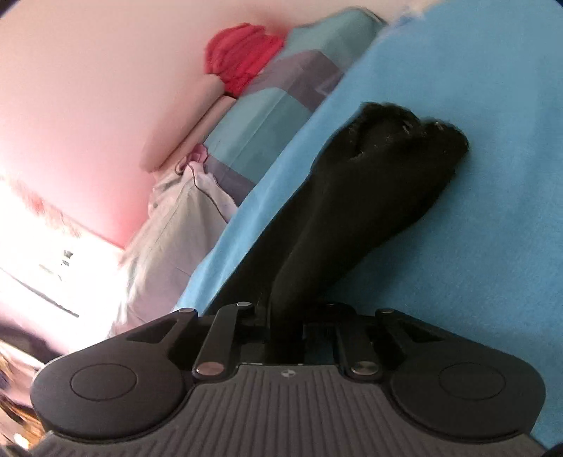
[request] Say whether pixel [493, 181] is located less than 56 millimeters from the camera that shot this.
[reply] nope
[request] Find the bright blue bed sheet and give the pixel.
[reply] [474, 246]
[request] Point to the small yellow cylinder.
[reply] no small yellow cylinder in this image
